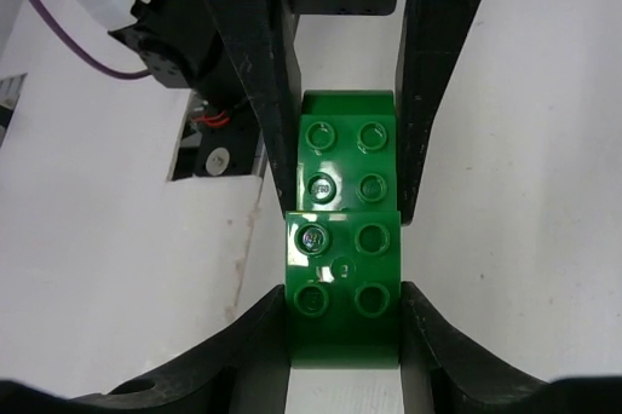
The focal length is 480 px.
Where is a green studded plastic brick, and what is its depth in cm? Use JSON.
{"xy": [343, 257], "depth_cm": 13.2}
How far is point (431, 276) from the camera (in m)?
0.35
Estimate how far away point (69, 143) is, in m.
0.62
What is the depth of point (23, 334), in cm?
55.1
